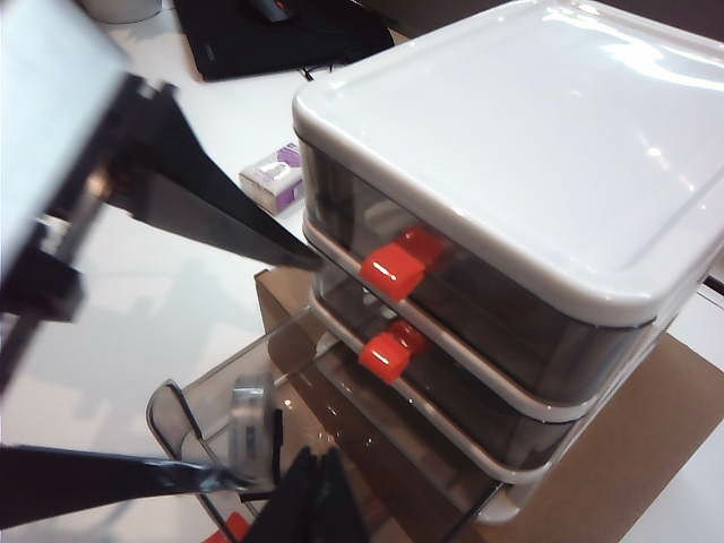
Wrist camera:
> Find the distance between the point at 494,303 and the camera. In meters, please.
around 0.15 meters
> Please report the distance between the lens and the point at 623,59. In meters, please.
around 0.20 meters
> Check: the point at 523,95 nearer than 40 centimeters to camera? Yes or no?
yes
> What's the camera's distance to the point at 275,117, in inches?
around 24 inches
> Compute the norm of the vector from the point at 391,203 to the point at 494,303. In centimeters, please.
around 4 centimeters
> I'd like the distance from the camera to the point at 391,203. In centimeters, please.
around 15 centimeters
